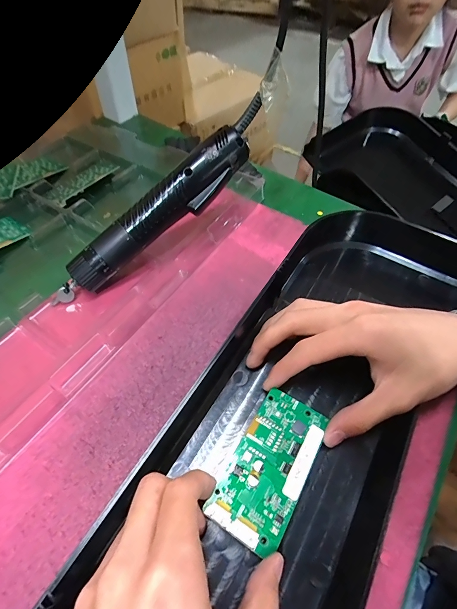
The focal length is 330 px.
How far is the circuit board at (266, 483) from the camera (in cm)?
21.5
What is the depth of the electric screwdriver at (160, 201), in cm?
29.6
